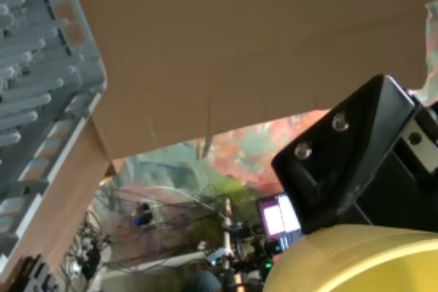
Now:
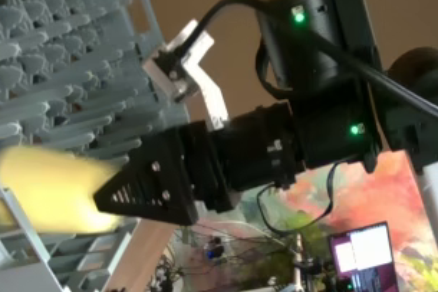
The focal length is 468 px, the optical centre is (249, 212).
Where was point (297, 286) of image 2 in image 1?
[227, 250]
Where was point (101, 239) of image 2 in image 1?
[8, 202]
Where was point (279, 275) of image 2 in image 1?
[209, 240]
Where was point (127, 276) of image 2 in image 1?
[42, 242]
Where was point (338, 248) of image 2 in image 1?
[266, 211]
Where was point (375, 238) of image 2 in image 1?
hidden
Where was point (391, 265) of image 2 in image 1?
hidden
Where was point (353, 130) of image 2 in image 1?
moved
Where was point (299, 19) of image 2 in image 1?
moved
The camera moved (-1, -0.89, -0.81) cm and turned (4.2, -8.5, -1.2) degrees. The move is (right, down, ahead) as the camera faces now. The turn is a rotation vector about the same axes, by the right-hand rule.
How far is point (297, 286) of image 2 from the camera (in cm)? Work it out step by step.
Same point in image 1: (227, 250)
Lens distortion: small
Corrected for the turn = (227, 250) rotated by (-4.2, 8.5, 1.2) degrees = (296, 285)
Disparity in x = 296 - 297 = -1 px, too small to triangulate
Estimated depth ≈ 235.2 cm
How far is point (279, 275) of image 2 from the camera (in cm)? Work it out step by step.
Same point in image 1: (209, 240)
Lens distortion: small
Corrected for the turn = (209, 240) rotated by (-4.2, 8.5, 1.2) degrees = (278, 275)
Disparity in x = 278 - 279 = -1 px, too small to triangulate
Estimated depth ≈ 308.6 cm
